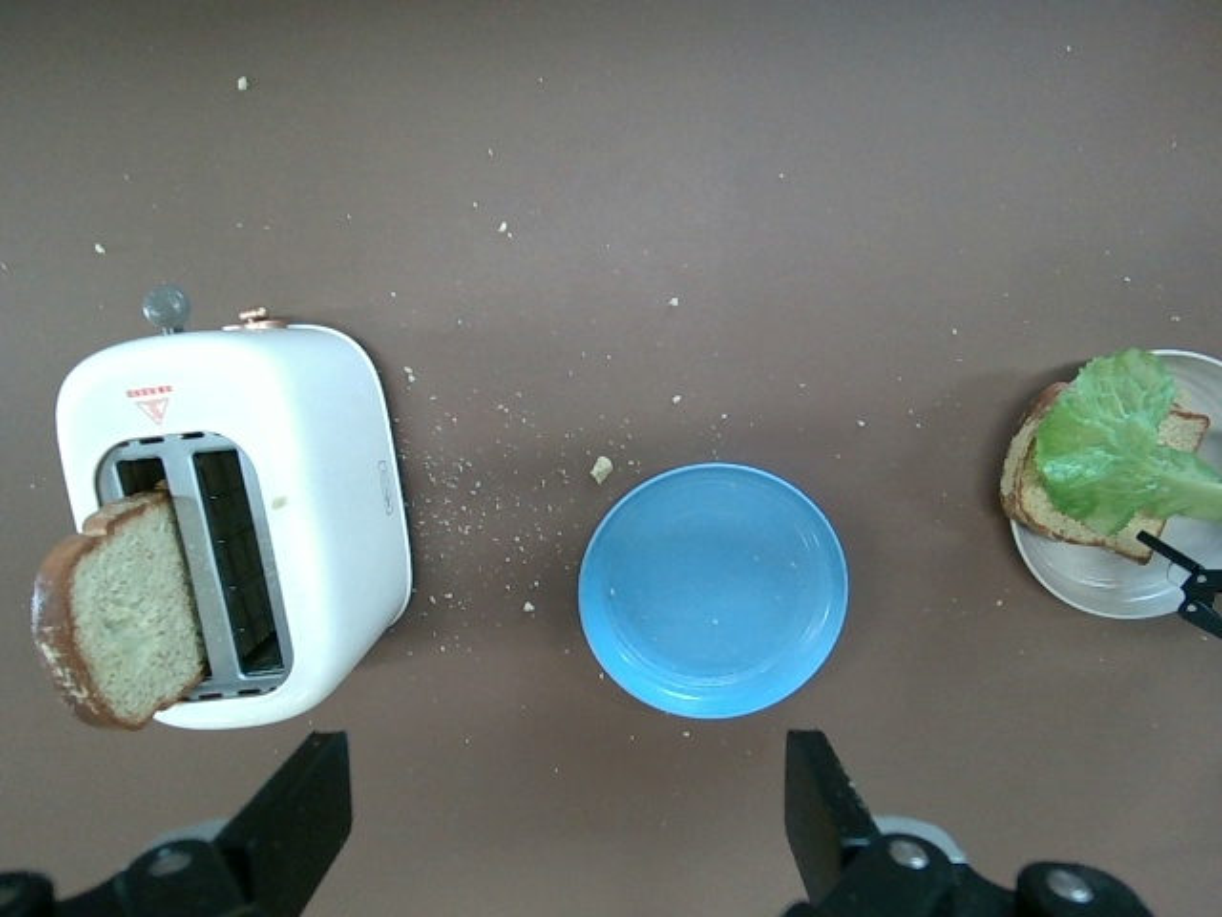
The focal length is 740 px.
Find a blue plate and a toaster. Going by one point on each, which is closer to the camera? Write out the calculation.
Blue plate: at (715, 574), depth ~ 55.9 cm
Toaster: at (256, 419), depth ~ 38.1 cm
Comparison: 38.1 < 55.9
Closer: toaster
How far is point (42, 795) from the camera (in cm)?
60.6
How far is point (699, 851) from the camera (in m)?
0.612
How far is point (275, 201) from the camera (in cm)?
51.6
